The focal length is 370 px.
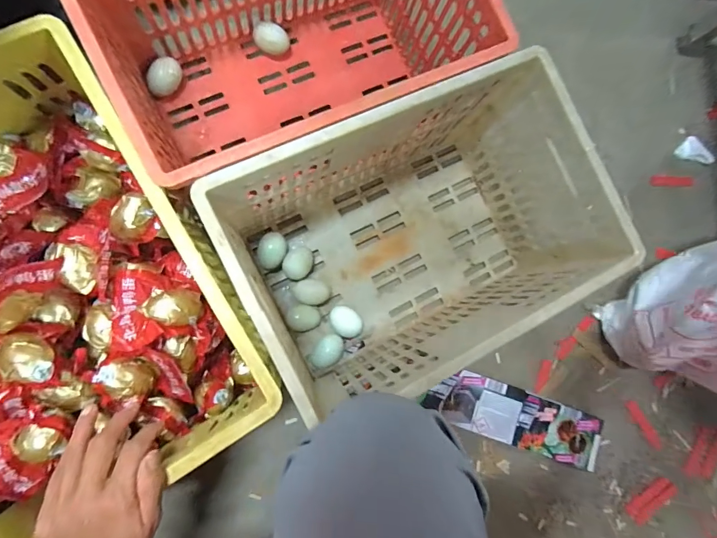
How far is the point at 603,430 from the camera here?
691 millimetres

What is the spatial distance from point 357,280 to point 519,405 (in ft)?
1.21

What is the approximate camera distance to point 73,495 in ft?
1.04

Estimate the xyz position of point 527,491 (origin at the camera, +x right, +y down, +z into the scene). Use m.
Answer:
(0.303, 0.397, 0.652)

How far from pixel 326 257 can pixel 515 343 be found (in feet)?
1.24

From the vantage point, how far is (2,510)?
1.173 ft

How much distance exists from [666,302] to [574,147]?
0.33 meters

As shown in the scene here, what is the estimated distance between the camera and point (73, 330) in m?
0.41

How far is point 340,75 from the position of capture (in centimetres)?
65.1

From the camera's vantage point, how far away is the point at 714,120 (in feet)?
2.46

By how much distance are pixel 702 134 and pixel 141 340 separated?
108.6 cm

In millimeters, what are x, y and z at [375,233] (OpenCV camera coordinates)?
(29, -62, 641)

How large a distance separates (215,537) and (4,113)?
64.2 cm

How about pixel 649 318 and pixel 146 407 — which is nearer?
pixel 146 407

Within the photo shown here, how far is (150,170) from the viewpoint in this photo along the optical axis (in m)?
0.36

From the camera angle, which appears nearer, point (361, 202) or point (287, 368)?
point (287, 368)

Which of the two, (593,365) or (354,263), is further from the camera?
(593,365)

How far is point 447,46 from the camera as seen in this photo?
0.56 m

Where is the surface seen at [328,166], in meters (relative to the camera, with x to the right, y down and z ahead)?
(-0.040, -0.137, 0.489)

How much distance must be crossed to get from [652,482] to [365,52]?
967 millimetres

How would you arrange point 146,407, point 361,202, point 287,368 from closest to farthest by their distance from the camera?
point 287,368 < point 146,407 < point 361,202

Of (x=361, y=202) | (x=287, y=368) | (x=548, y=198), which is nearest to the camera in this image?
(x=287, y=368)

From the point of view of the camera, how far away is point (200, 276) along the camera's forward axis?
1.232ft
